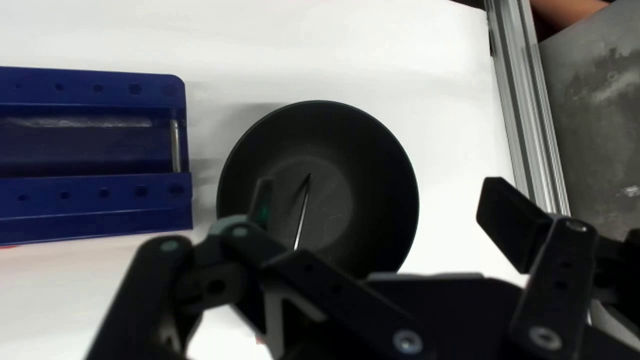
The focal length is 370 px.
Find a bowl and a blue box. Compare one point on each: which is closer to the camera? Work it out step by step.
Bowl: pixel (382, 165), depth ≈ 35.2 cm
Blue box: pixel (90, 200), depth ≈ 25.3 cm
Comparison: 25.3 < 35.2
Closer to the camera: blue box
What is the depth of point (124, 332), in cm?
7.4
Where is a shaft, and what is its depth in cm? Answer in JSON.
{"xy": [301, 220], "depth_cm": 34.4}
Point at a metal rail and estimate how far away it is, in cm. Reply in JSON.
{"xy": [525, 110], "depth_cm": 44.1}
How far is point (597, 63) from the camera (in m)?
0.395
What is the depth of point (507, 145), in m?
0.450
